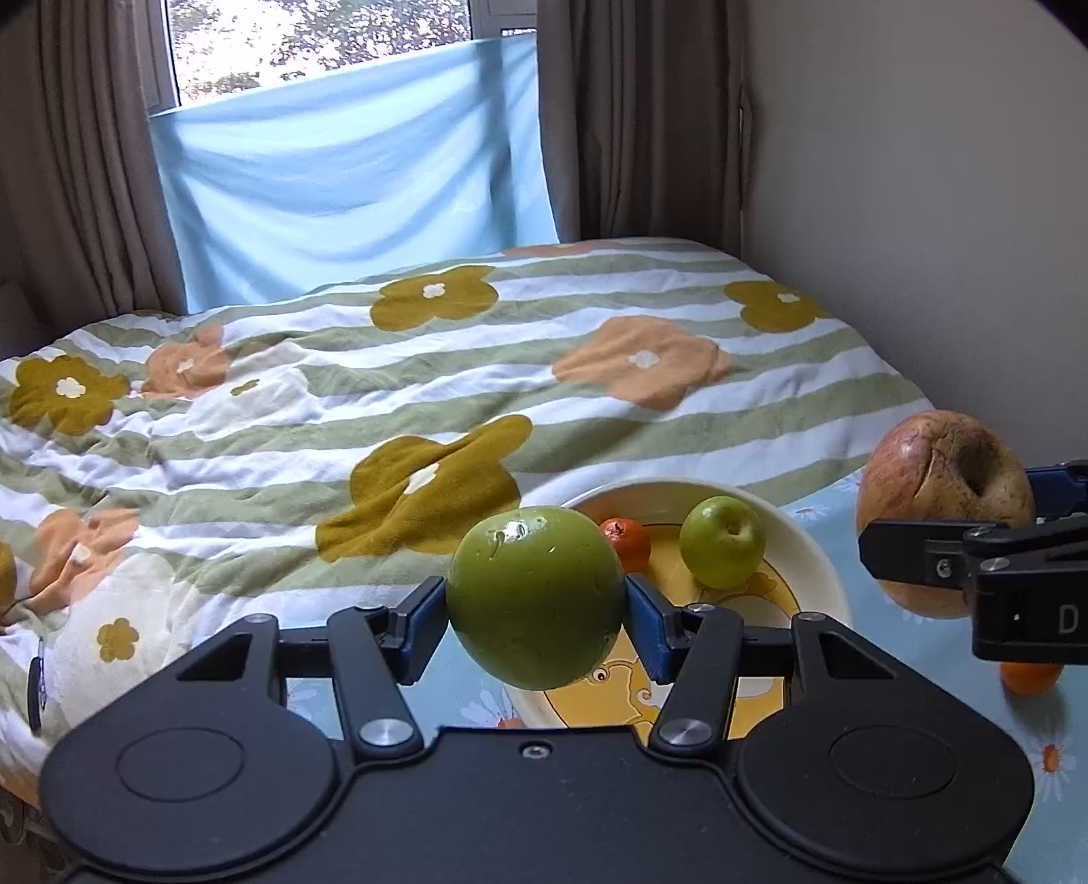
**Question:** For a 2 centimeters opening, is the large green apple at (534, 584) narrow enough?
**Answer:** no

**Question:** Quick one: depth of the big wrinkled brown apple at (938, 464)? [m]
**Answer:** Around 0.115 meters.

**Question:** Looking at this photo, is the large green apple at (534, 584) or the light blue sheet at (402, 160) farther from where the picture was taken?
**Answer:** That would be the light blue sheet.

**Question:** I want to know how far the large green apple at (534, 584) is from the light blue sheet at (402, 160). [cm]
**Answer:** They're about 140.4 centimeters apart.

